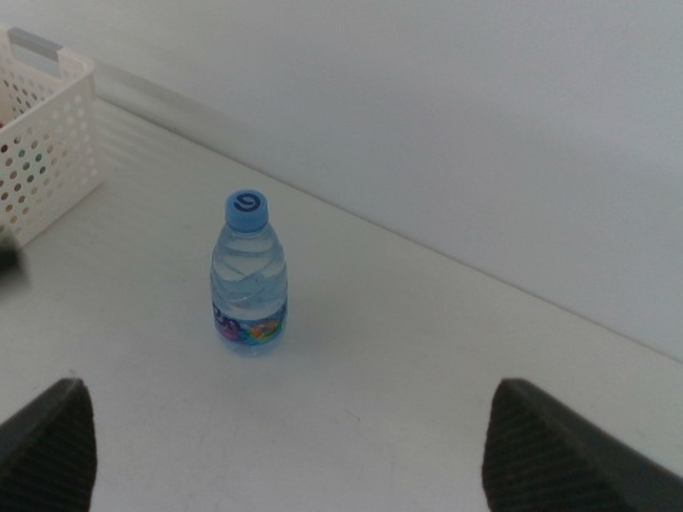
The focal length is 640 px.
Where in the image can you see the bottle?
x=249, y=273
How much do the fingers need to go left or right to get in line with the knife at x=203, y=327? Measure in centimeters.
no knife visible
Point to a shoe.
can't see any shoe
